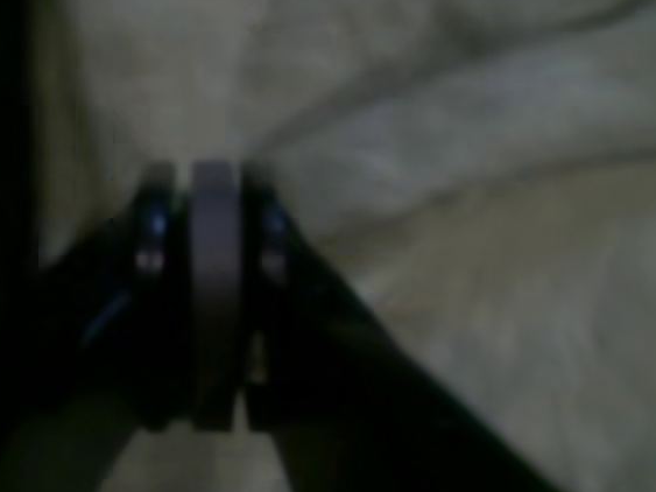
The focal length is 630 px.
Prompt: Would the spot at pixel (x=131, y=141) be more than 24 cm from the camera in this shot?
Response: No

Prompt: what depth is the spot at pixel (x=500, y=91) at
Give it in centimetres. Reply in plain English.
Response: In this image, the depth of the spot at pixel (x=500, y=91) is roughly 14.3 cm.

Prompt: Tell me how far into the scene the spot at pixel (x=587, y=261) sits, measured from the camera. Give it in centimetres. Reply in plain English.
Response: From the look of it, the spot at pixel (x=587, y=261) is 15.1 cm from the camera.

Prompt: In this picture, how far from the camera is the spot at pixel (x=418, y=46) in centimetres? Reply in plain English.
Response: From the look of it, the spot at pixel (x=418, y=46) is 13.9 cm from the camera.

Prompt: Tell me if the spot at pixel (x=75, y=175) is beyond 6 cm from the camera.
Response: Yes

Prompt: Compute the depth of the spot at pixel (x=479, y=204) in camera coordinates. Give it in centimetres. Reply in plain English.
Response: The spot at pixel (x=479, y=204) has a depth from the camera of 14.5 cm.

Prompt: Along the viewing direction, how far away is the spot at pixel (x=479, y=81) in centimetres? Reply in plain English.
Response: The spot at pixel (x=479, y=81) is at a depth of 14.2 cm.

